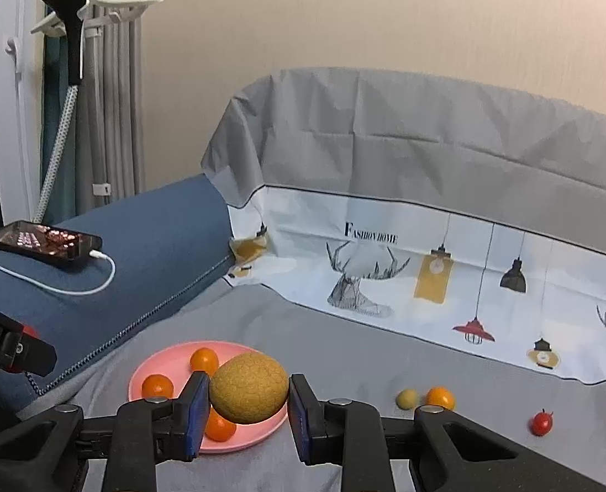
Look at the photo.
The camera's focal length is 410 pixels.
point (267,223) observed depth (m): 0.863
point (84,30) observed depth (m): 0.785
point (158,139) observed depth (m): 1.207
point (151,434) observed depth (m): 0.076
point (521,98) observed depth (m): 0.733
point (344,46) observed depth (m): 0.922
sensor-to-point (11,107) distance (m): 0.969
